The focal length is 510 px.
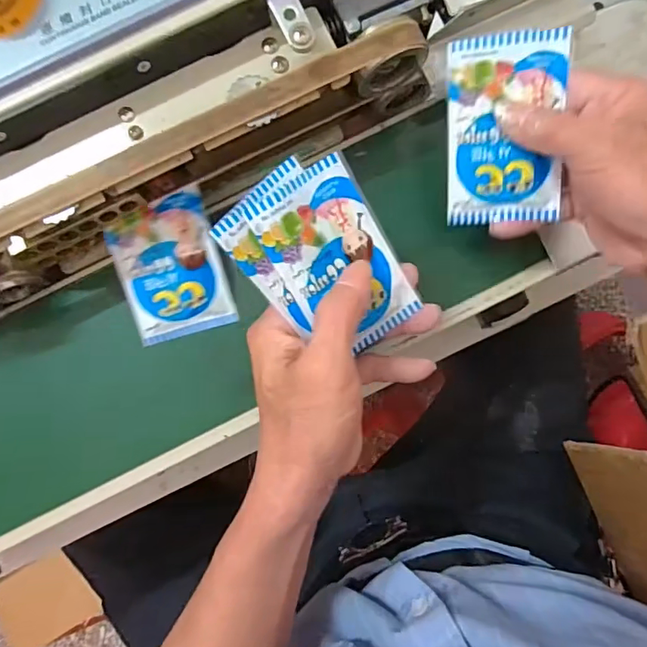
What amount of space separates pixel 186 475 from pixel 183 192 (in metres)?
0.30

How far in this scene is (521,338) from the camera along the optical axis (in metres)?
0.57

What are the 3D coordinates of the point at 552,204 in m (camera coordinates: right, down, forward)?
(0.138, -0.072, 0.308)

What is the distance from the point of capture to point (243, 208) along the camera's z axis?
26.1cm

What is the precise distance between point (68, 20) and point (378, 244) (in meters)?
0.20

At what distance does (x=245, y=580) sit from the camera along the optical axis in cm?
27.4

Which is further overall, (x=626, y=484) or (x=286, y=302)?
(x=626, y=484)

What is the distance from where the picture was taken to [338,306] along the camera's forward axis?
10.39 inches

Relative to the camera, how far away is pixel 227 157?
0.33 meters

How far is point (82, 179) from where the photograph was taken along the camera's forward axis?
29.4 centimetres

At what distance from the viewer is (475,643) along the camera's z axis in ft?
0.86

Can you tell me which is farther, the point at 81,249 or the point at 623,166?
the point at 81,249

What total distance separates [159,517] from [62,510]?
0.20m

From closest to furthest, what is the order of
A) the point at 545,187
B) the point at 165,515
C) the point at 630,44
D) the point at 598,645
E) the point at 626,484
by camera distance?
1. the point at 598,645
2. the point at 545,187
3. the point at 630,44
4. the point at 626,484
5. the point at 165,515

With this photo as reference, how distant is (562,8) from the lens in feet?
1.12

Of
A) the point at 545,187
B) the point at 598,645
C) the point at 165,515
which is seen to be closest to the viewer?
the point at 598,645

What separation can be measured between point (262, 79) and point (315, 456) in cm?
21.3

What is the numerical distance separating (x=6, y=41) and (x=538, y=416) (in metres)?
0.54

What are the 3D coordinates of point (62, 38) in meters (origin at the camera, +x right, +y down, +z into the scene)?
(-0.136, -0.149, 0.266)

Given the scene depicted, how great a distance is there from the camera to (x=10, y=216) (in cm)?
29.1

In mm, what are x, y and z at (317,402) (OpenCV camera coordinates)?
(-3, 39, 249)

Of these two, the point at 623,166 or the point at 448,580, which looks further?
the point at 448,580

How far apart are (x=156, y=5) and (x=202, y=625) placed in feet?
1.10
